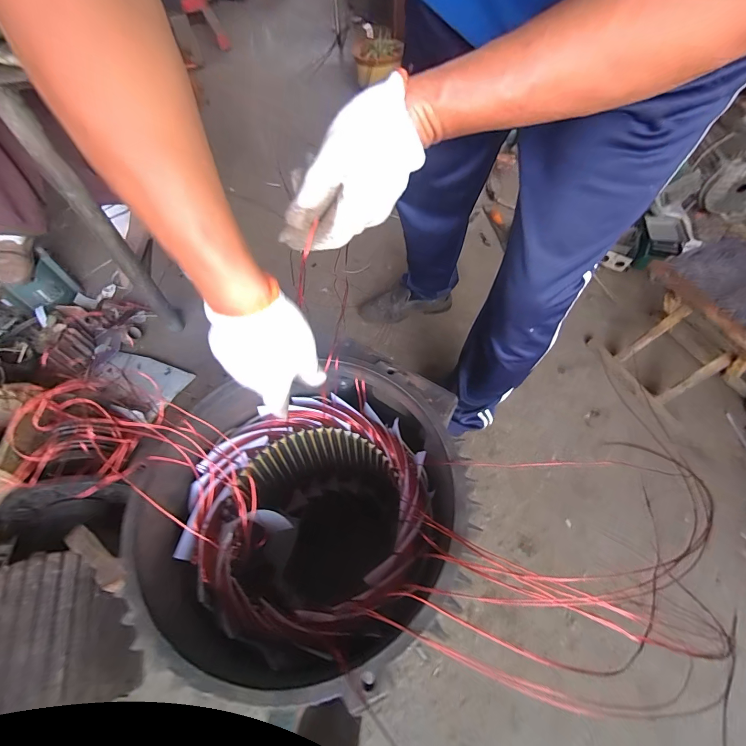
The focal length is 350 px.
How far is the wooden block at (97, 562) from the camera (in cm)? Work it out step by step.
Edge pixels: (71, 531), (120, 593)
Real span ≈ 9.0 cm
Span in the image = sqrt((120 - 71)^2 + (593 - 531)^2) = 79 px
Distance from the camera = focal length * real span / span in the image = 350 * 9.0 / 79 = 39.9 cm
